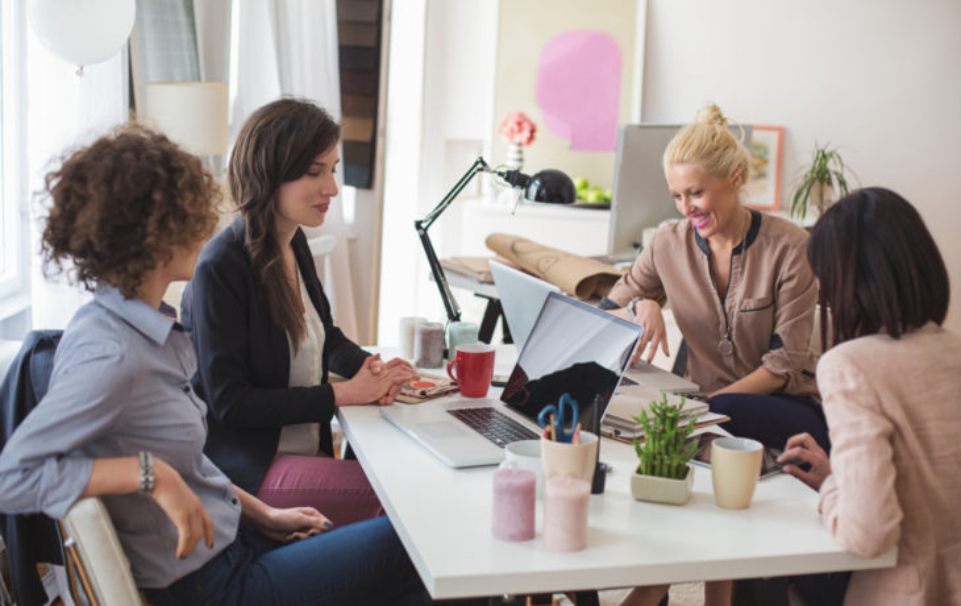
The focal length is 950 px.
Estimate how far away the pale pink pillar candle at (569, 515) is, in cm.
123.6
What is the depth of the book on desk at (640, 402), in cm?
179.3
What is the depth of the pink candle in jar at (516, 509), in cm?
125.7
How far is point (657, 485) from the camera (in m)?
1.411
